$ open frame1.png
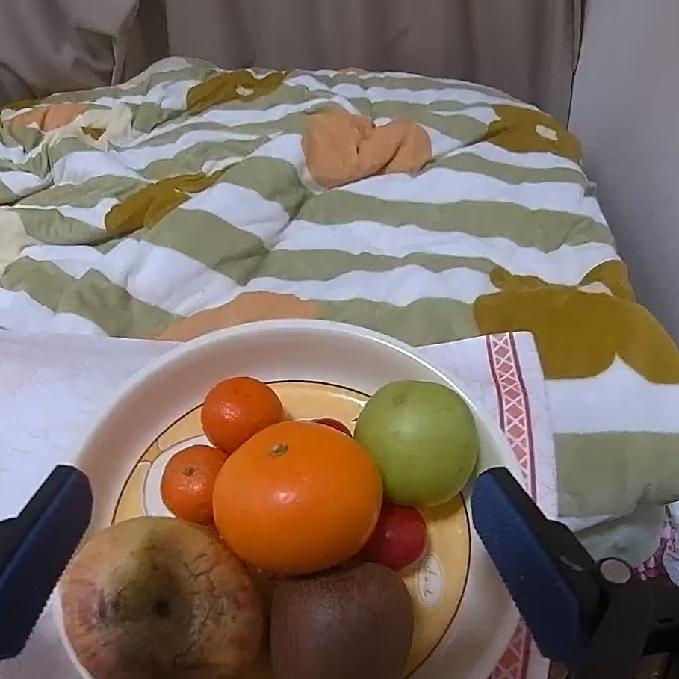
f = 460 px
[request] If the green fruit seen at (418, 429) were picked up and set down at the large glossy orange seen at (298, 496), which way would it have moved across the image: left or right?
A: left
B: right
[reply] A
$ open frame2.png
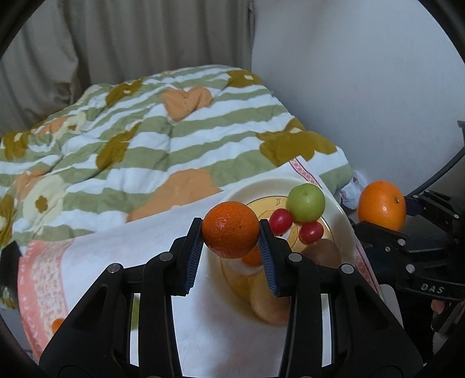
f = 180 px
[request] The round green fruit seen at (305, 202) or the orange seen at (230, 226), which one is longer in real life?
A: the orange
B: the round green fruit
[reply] B
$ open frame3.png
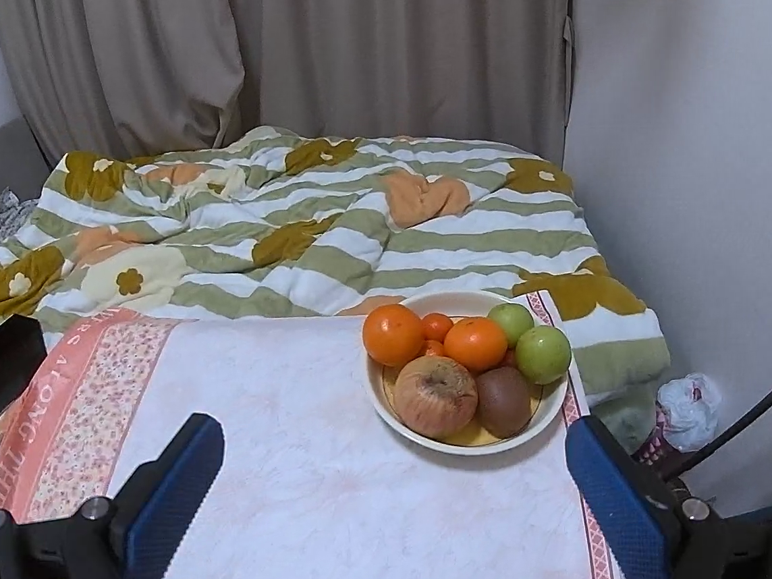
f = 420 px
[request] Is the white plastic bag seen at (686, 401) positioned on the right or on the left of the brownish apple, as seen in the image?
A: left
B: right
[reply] B
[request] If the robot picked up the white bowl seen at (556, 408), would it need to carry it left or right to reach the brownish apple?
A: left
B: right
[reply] A
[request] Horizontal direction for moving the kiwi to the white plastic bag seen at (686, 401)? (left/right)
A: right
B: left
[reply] A
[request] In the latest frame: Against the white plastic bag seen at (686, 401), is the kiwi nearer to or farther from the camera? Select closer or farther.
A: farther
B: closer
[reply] B
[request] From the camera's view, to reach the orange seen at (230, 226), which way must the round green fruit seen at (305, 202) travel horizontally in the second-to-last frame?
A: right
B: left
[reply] B
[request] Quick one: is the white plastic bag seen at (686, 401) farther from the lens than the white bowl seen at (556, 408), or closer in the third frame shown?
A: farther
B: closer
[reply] A
